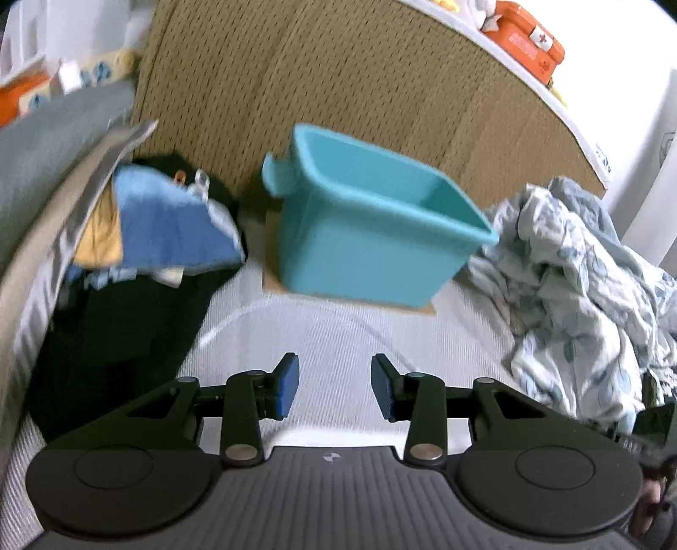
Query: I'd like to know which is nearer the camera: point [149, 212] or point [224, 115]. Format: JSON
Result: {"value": "point [149, 212]"}
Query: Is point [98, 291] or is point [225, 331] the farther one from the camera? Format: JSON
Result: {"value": "point [225, 331]"}
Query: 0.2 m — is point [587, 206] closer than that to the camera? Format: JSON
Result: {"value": false}
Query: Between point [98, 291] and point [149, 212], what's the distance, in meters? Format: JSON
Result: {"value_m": 0.101}
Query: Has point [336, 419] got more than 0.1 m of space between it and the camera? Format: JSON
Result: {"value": true}
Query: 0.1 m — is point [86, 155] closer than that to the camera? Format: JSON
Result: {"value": false}
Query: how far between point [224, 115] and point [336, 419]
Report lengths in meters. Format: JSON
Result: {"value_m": 0.428}
